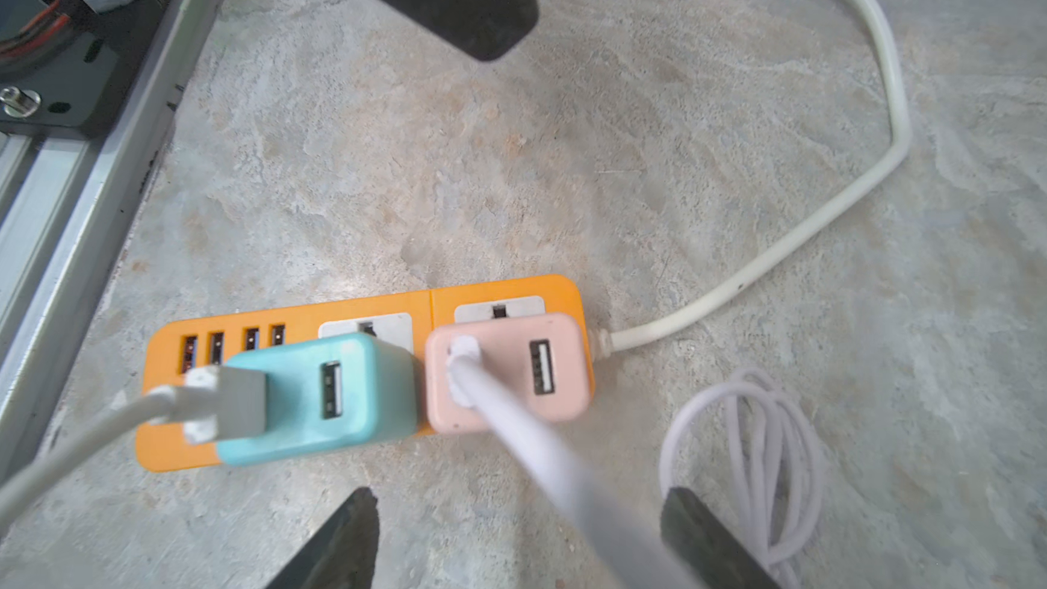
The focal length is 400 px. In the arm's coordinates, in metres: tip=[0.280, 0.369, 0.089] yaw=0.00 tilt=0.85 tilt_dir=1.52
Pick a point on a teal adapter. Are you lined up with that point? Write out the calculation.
Teal adapter: at (321, 397)
Going straight down, the gripper lands at: (510, 483)
Offset right in the picture ≈ -0.050 m
Offset up in the picture ≈ 0.023 m
Picture right, in the arm's axes = (cos(yaw), sin(yaw)) = (cos(0.00), sin(0.00)) = (1.000, 0.000)
Picture up, in the arm's axes = (-sin(yaw), cos(yaw)) = (0.000, 1.000)
Move = offset right × picture right + offset up × picture up = -0.050 × (1.000, 0.000) + 0.023 × (0.000, 1.000) = (-0.050, 0.023) m
Target = tip + move = (0.280, 0.369) + (-0.050, 0.023) = (0.230, 0.392) m
Distance to move = √((-0.050)² + 0.023²) = 0.055 m
Lined up (within 0.02 m)? 0.055 ≥ 0.02, so no
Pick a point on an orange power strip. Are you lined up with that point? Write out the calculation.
Orange power strip: at (171, 442)
Going straight down, the gripper lands at: (510, 483)
Offset right in the picture ≈ -0.117 m
Offset up in the picture ≈ 0.013 m
Picture right, in the arm's axes = (cos(yaw), sin(yaw)) = (cos(0.00), sin(0.00)) = (1.000, 0.000)
Picture up, in the arm's axes = (-sin(yaw), cos(yaw)) = (0.000, 1.000)
Move = offset right × picture right + offset up × picture up = -0.117 × (1.000, 0.000) + 0.013 × (0.000, 1.000) = (-0.117, 0.013) m
Target = tip + move = (0.280, 0.369) + (-0.117, 0.013) = (0.163, 0.382) m
Distance to move = √((-0.117)² + 0.013²) = 0.118 m
Lined up (within 0.02 m)? 0.118 ≥ 0.02, so no
